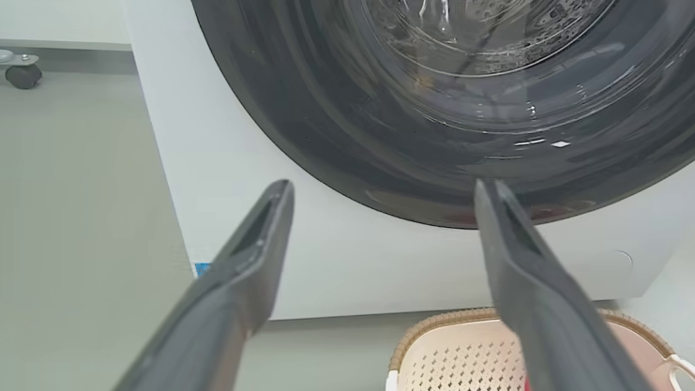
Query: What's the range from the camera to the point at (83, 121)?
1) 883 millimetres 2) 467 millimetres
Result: 1
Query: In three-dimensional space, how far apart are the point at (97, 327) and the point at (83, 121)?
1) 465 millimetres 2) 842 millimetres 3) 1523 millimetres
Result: 1
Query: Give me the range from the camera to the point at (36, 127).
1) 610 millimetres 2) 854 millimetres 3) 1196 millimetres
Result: 2
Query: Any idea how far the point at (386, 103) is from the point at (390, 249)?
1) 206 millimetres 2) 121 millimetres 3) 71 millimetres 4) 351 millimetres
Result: 1
